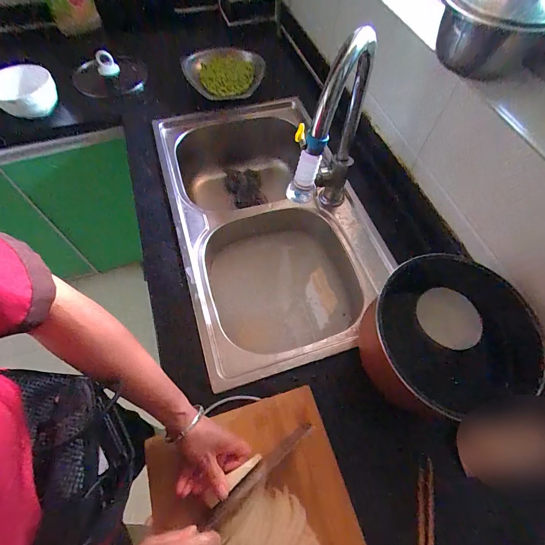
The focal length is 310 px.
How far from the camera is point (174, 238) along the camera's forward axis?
0.651 metres

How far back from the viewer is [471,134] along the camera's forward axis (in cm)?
55.0

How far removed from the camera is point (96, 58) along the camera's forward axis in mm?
832

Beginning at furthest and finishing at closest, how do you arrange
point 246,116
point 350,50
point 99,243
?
point 99,243 → point 246,116 → point 350,50

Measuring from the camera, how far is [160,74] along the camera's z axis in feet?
2.945

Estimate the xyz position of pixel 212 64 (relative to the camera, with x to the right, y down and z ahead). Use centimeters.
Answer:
(-15.9, -54.5, 82.1)

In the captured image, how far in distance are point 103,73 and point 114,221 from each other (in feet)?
1.318

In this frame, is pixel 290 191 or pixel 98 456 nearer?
pixel 98 456

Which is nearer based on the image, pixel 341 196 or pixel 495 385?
pixel 495 385

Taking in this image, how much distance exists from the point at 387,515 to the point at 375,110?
0.749 m

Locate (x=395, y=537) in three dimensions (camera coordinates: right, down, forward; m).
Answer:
(0.170, 0.367, 0.433)

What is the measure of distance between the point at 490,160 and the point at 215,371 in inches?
24.18

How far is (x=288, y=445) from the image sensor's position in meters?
0.453

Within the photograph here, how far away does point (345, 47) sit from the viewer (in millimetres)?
366

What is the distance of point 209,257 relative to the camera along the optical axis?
0.695 m

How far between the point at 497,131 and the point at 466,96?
8.8cm

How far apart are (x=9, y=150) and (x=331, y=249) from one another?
856mm

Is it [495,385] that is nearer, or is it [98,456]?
[98,456]

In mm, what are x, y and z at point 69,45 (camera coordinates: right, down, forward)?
(-542, -608, 837)

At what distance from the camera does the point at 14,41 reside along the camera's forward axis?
0.732 meters

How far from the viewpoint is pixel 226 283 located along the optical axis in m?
0.701

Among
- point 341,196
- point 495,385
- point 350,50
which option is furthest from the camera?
point 341,196

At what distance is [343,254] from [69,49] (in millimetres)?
877
